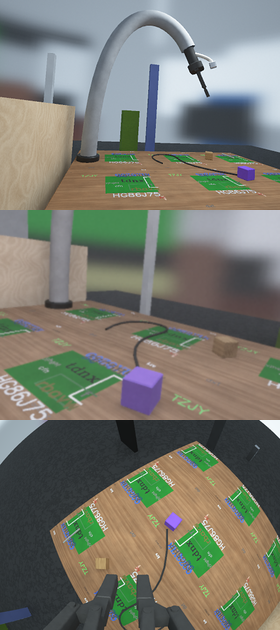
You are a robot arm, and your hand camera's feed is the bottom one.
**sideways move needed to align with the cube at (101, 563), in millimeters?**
96 millimeters to the left.

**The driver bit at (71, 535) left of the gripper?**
Yes.

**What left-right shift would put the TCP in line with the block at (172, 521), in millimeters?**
110 millimeters to the right.

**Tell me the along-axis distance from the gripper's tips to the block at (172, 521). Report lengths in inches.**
10.6 inches.

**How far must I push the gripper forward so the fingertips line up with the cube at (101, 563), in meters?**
0.244 meters.

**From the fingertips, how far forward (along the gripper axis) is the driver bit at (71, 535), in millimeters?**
318 millimeters.

